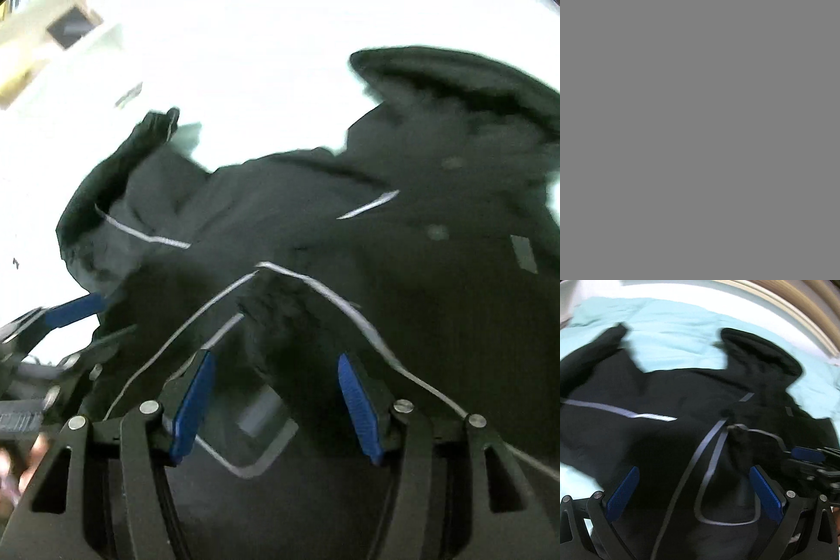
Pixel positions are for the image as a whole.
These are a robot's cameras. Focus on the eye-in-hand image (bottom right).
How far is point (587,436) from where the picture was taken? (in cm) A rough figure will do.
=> 14
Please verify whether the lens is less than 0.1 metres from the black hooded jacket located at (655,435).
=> no
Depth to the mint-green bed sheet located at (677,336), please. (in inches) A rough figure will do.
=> 14
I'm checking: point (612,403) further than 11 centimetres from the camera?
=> yes
